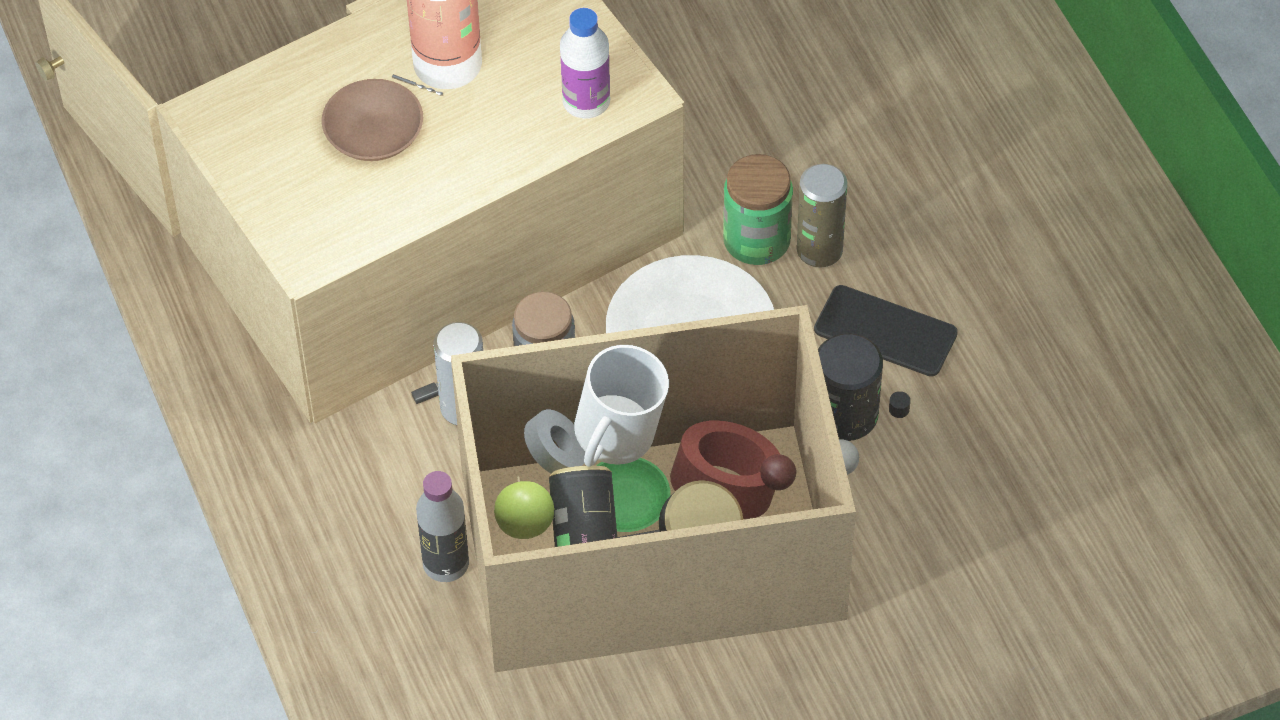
So how far is the jar at x=757, y=209 from the cap at x=899, y=404? (in meters) Number only.
0.27

Please determine how far apart the plug at x=425, y=393 and the spot at x=646, y=584 are. (in meters) Number only.
0.42

Compute the norm of the vector from the bottle at x=585, y=66 to the spot at x=798, y=221. (in meters) Number only.
0.35

The jar at x=757, y=209: less than 2.1 meters from camera?
no

What's the 3D distance the spot at x=507, y=477 to the spot at x=246, y=234? (in meters) Number only.
0.39

